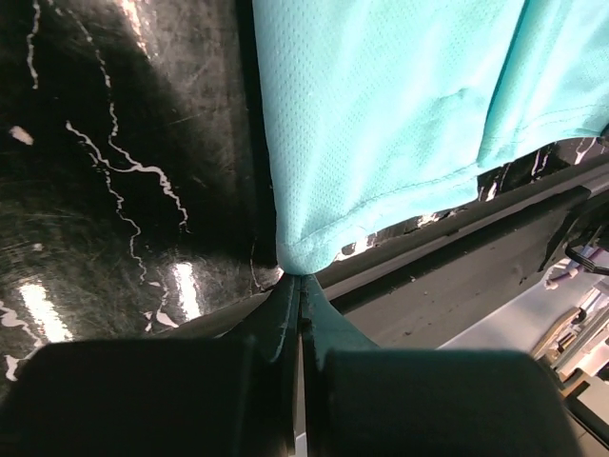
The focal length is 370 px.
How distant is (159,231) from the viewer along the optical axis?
11.1cm

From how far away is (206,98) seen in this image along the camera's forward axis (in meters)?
0.096

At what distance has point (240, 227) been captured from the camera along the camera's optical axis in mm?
128

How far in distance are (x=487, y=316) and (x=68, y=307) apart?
366mm

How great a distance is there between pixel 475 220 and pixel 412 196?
106 mm

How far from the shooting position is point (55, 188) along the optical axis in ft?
0.291

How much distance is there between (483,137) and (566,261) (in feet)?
1.091

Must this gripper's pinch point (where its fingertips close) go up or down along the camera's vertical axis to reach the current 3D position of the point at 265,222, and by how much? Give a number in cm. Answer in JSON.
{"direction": "up", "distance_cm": 2.3}

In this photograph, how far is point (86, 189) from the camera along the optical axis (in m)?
0.093

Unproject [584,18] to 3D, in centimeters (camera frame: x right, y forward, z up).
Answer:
(11.8, 15.6, 9.0)

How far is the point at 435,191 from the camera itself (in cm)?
16.4

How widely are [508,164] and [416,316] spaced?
0.386ft

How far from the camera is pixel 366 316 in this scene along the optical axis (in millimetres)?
220

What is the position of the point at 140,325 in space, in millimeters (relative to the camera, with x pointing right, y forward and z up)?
(-58, 129, -32)

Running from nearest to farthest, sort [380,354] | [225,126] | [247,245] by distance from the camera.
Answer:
[380,354] → [225,126] → [247,245]

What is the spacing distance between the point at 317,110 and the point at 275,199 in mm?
32

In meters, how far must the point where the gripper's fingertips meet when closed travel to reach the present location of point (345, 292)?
0.060

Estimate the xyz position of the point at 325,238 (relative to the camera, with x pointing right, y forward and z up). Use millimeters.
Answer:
(7, 136, -2)

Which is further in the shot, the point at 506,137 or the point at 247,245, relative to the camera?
the point at 506,137

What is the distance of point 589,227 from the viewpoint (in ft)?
1.157

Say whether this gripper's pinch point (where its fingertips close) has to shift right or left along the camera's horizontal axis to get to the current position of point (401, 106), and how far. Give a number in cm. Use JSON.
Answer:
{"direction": "right", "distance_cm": 3.6}

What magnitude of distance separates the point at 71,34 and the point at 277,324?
75 mm

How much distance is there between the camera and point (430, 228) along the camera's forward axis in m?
0.210

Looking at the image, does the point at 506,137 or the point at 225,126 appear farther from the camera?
the point at 506,137

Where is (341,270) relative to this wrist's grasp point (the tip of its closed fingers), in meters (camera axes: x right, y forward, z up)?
(0.020, 0.037, 0.000)

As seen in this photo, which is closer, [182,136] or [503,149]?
[182,136]

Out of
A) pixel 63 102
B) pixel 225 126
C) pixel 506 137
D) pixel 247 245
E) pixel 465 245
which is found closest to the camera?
pixel 63 102
